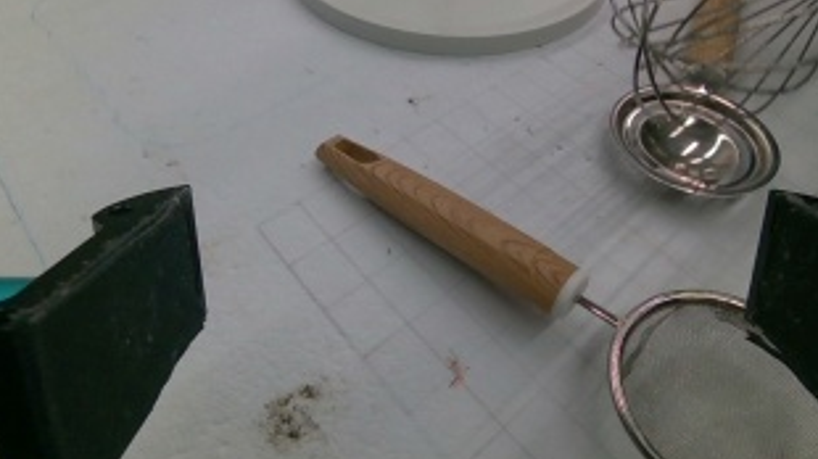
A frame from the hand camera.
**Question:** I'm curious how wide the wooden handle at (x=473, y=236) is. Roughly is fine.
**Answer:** 2 centimetres.

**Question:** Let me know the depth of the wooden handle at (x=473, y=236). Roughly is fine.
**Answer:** 21 centimetres.

